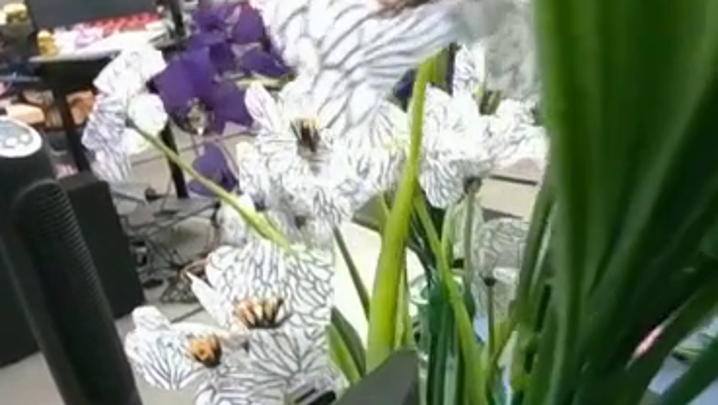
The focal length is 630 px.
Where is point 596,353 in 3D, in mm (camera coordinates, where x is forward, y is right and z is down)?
(71, 28, 18)

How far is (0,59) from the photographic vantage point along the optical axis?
10.177ft

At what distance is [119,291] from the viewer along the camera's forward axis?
2668 millimetres

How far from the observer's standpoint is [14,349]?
2.429m

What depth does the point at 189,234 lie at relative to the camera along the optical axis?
134.26 inches

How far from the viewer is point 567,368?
0.241ft

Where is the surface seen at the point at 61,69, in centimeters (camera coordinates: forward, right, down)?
(302.0, -130.5, -57.8)

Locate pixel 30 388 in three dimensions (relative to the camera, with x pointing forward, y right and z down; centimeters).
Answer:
(223.7, -112.3, 64.3)

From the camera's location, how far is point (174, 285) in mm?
2878

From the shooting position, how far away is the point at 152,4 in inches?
129.79

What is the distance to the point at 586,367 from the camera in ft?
0.235

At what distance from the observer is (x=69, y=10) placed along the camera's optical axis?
299.1cm
